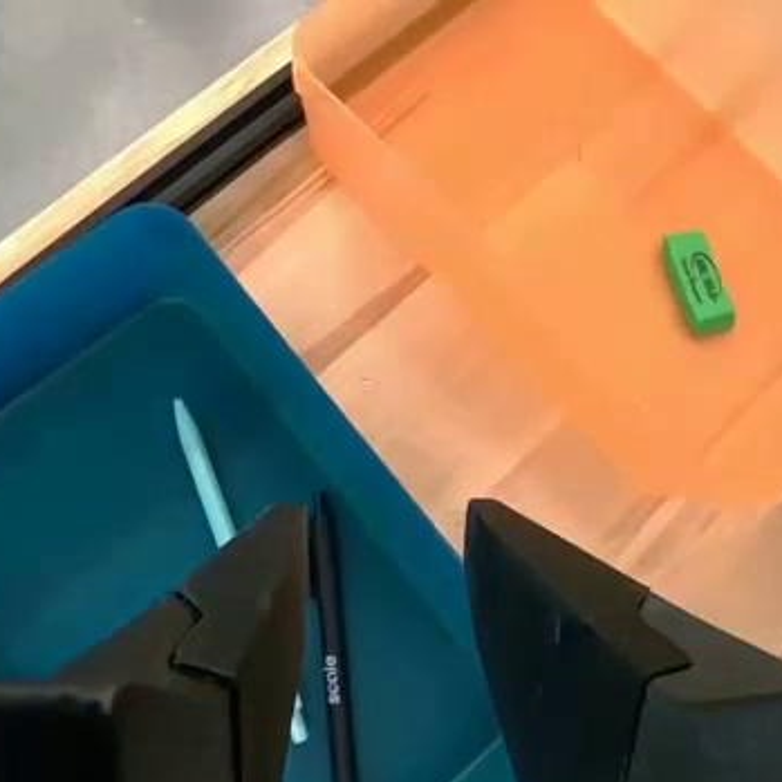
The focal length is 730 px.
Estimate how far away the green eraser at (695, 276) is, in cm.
33.8
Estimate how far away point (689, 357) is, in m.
0.334
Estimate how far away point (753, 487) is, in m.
0.278
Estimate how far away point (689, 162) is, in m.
0.355
